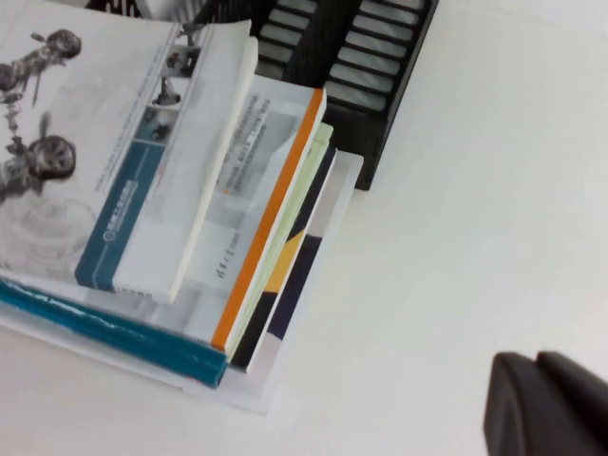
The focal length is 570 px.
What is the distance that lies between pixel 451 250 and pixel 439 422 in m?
0.142

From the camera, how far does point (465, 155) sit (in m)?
0.529

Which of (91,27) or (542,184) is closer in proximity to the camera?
(91,27)

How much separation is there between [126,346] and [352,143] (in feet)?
0.748

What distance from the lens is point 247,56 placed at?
14.72 inches

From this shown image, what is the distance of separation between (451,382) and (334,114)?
0.216 metres

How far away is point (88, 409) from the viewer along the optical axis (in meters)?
0.391

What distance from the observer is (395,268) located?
471 millimetres

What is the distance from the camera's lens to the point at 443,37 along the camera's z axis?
594 mm

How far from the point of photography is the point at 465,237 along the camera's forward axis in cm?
48.9

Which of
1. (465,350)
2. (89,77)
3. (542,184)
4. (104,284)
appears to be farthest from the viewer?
(542,184)

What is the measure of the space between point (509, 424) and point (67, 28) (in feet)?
1.269

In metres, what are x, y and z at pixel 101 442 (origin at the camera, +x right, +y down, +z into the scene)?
(-0.132, 0.133, 0.383)

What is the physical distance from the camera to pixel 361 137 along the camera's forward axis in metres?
0.438

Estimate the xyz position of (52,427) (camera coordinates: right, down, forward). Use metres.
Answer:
(-0.165, 0.123, 0.385)

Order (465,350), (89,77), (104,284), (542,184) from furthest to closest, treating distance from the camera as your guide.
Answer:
(542,184), (465,350), (89,77), (104,284)

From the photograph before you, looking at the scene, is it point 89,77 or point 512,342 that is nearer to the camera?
point 89,77

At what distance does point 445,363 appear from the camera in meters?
0.436

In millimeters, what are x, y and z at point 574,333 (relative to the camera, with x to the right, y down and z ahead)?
(213, 73, 454)

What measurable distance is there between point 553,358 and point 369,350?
332mm

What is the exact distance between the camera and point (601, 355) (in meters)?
0.448

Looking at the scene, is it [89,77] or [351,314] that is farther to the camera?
[351,314]

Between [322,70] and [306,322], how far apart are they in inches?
9.19
